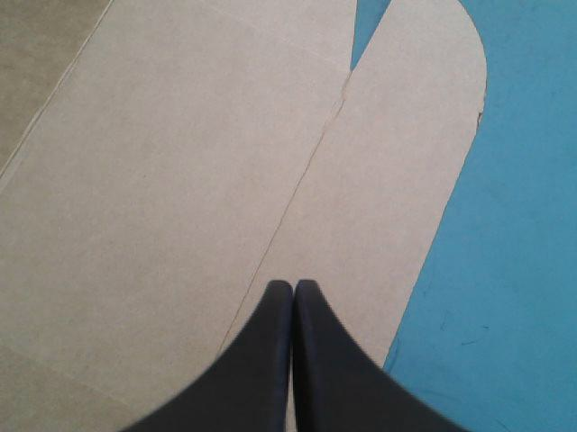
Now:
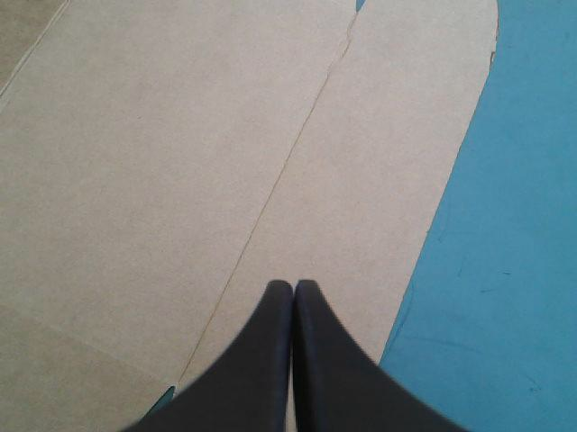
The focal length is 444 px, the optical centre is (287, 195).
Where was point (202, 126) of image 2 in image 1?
[204, 183]
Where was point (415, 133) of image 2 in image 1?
[403, 191]
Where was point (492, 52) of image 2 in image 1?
[480, 113]
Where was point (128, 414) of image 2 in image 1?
out of view
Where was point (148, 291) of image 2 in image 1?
[153, 342]
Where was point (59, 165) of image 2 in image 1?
[71, 221]
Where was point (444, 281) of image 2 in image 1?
[428, 334]
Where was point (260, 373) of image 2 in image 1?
on the gripper
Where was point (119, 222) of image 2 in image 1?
[127, 277]
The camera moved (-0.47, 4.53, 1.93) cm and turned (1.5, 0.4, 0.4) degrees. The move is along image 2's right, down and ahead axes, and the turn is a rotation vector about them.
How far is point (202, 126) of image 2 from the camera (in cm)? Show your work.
In image 1: (204, 183)
Lens distortion: small
Corrected for the turn = (204, 183) rotated by (-1.5, -0.4, -0.4) degrees = (201, 195)
Parallax in y = 195 - 126 = 69 px
Pixels from centre = 195 - 195 = 0 px
Depth = (focal length * move down - pixels from centre * move ahead) / parallax = (444 * 4.53 - 0 * 1.93) / 69 = (2011.32 - 0) / 69 = 2011.32 / 69 = 29.1 cm
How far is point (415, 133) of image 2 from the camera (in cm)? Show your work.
In image 1: (403, 191)
Lens distortion: small
Corrected for the turn = (403, 191) rotated by (-1.5, -0.4, -0.4) degrees = (400, 202)
Parallax in y = 202 - 133 = 69 px
Pixels from centre = 202 - 195 = 7 px
Depth = (focal length * move down - pixels from centre * move ahead) / parallax = (444 * 4.53 - 7 * 1.93) / 69 = (2011.32 - 13.51) / 69 = 1997.81 / 69 = 29.0 cm
